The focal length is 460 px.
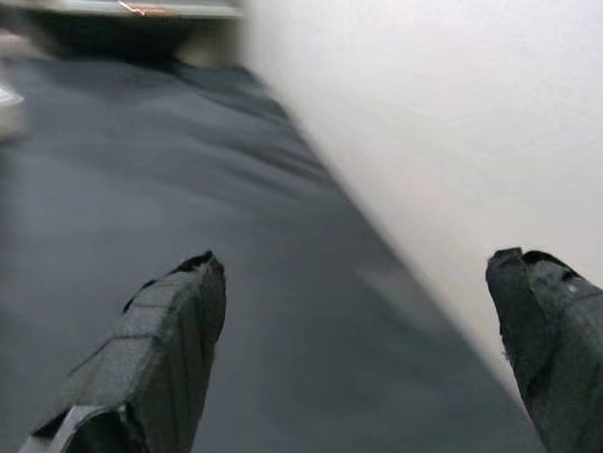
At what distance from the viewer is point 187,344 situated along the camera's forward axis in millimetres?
82

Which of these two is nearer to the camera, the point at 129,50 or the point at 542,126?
the point at 542,126

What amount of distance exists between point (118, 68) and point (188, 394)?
2.811ft

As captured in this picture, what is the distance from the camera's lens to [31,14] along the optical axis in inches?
31.96

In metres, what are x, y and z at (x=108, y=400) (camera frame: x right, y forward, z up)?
(-0.025, 0.062, -0.023)

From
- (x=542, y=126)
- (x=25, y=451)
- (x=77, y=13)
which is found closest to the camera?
(x=25, y=451)

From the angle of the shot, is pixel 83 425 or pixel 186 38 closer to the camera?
pixel 83 425

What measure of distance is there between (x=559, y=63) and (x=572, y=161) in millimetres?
68

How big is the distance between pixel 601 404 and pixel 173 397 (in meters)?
0.065

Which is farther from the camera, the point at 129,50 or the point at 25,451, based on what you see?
the point at 129,50

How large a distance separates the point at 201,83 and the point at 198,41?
17.9 centimetres

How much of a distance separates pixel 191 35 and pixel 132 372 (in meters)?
0.927

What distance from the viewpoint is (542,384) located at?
8.0 cm

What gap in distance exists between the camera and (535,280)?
0.276ft

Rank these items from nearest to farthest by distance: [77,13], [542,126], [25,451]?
[25,451] → [542,126] → [77,13]

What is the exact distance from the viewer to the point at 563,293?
7.8cm

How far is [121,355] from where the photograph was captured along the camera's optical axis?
0.068m

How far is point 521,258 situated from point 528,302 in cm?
1.1

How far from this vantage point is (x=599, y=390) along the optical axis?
0.066m

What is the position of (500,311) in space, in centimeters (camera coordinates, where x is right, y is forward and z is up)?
(4.2, 9.6, -1.8)

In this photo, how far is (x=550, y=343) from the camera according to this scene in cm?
7.7

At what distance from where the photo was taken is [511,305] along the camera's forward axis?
0.091 meters

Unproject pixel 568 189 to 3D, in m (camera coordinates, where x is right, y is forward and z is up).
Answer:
(0.190, 0.323, 0.026)
